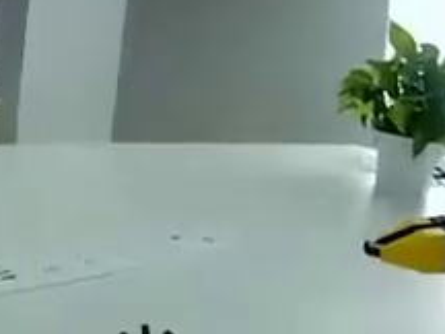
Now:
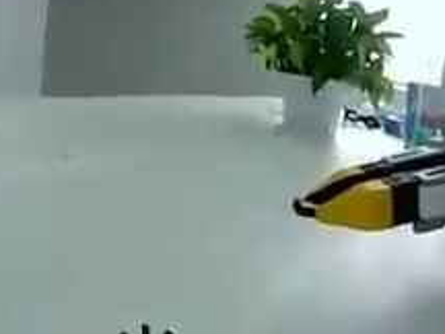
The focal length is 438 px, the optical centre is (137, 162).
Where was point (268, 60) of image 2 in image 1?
[365, 117]
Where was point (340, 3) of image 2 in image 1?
[438, 59]
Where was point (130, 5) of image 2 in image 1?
[205, 41]
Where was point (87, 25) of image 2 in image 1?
[160, 59]
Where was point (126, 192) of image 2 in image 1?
[251, 290]
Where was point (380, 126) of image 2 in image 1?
out of view
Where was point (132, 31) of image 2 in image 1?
[207, 68]
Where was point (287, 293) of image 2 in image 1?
out of view
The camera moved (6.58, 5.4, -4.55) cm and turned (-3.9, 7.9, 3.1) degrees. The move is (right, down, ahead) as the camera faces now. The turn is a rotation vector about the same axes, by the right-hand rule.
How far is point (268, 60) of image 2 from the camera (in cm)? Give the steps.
Same point in image 1: (365, 117)
Lens distortion: too large to triangulate
Estimated depth ≈ 99.7 cm
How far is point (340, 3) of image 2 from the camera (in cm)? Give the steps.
Same point in image 1: (438, 59)
Lens distortion: too large to triangulate
Estimated depth ≈ 90.6 cm
